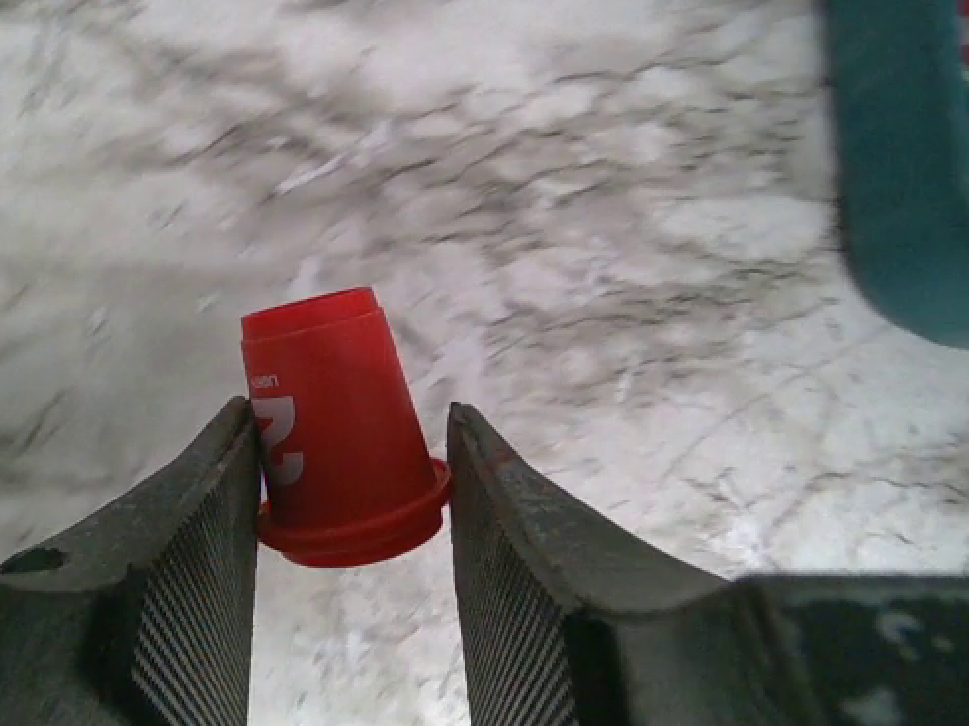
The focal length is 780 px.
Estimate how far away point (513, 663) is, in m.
0.082
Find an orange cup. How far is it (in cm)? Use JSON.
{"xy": [358, 491], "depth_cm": 12.9}
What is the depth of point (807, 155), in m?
0.299
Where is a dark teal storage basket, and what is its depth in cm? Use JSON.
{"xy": [920, 232], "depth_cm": 25.0}
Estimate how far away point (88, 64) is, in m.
0.257
